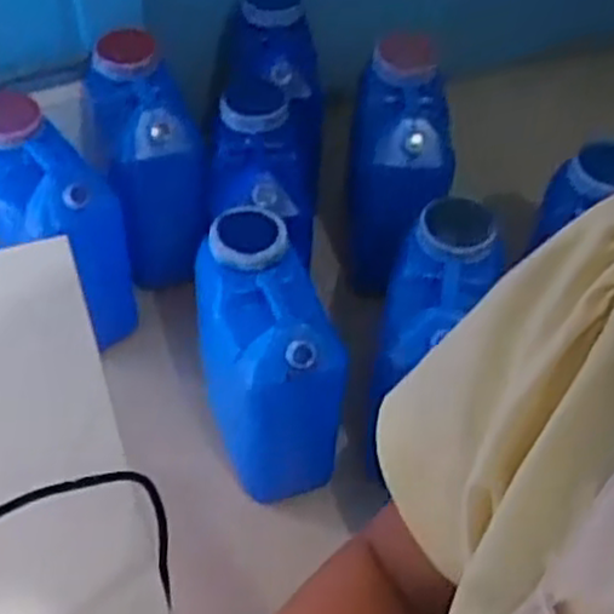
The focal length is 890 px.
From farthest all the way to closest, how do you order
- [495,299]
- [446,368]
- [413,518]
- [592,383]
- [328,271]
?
[328,271] → [413,518] → [446,368] → [495,299] → [592,383]

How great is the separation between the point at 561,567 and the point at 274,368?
41.45 inches

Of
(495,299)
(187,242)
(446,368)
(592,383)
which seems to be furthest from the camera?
(187,242)

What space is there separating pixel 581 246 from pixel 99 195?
4.501 feet

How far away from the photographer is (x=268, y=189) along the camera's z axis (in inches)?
62.97

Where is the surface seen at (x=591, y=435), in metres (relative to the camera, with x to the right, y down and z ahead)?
(0.082, 0.037, 0.257)

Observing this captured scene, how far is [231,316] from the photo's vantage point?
4.539 feet

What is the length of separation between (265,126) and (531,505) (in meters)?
1.566

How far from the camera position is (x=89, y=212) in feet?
5.121

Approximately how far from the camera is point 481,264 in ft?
5.027

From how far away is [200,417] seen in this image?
1.513 m

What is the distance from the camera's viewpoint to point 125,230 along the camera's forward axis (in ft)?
5.372

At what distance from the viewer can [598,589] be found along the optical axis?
254mm

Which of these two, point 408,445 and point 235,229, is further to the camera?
point 235,229

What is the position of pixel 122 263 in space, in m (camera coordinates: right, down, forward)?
(-0.355, -0.084, 1.700)

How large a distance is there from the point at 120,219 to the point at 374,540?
1.272 meters

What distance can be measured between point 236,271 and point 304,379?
214 millimetres

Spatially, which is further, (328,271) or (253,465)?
(328,271)

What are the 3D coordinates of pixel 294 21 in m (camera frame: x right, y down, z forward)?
(-0.032, -0.724, 2.295)

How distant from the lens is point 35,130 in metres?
1.551

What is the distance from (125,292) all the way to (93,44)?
0.544m

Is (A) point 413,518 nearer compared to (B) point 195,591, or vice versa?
(A) point 413,518

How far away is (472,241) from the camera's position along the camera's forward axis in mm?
1529
